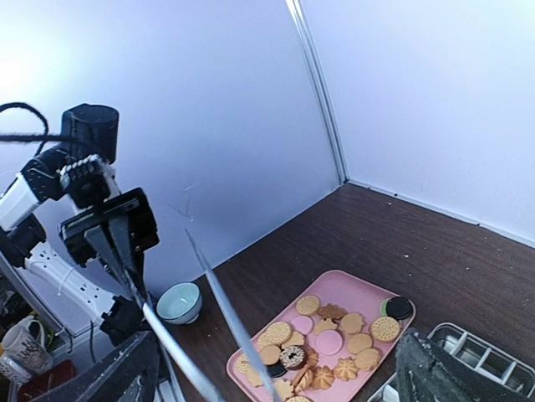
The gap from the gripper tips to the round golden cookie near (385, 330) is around 0.40m.
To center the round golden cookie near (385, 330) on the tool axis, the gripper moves 0.19m to the right and 0.27m down.
